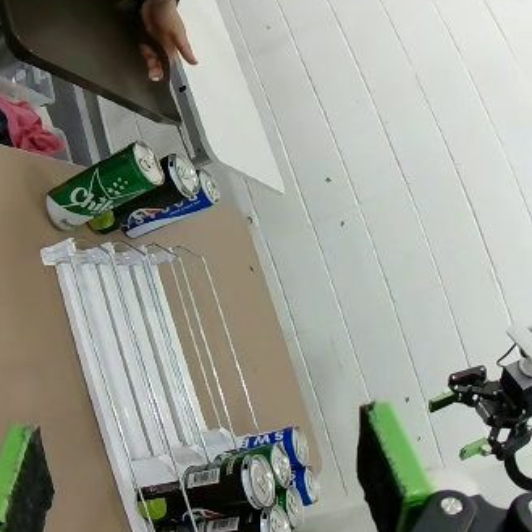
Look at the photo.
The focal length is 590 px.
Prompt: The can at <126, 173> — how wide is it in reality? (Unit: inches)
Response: Roughly 1.9in.

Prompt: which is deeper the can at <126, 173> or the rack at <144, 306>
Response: The rack.

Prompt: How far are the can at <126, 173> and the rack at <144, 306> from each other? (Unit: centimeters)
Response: Roughly 21.0cm.

